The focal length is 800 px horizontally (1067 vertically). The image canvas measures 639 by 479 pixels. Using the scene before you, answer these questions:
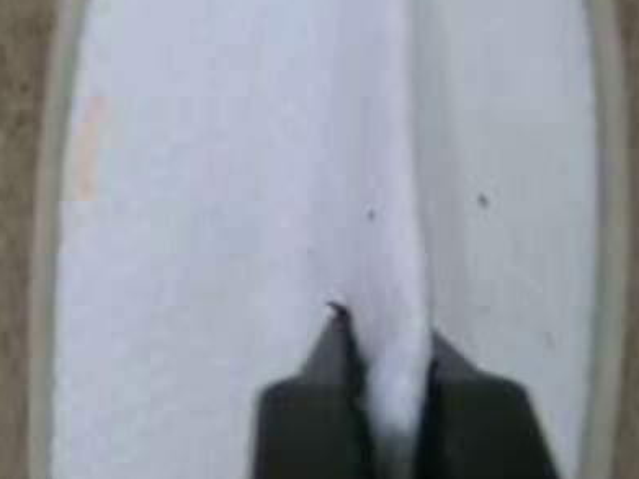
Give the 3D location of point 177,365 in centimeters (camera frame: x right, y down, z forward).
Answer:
(-3.0, 2.0, 16.6)

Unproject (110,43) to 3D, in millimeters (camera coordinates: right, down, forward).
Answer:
(-48, -33, 187)

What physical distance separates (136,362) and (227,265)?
0.082 ft

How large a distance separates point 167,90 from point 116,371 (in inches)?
1.93

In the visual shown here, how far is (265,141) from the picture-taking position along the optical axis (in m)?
0.174

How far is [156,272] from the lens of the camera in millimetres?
174

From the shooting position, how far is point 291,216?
0.551 ft

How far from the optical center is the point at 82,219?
0.589 ft

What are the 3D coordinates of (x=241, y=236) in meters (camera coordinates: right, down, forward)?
(-0.017, 0.000, 0.173)

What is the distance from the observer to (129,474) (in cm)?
15.7

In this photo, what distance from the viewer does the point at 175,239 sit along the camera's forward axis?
17.5 centimetres

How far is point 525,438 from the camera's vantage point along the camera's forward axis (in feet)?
0.355

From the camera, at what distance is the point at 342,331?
0.446 ft

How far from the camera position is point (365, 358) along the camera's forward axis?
0.136 m
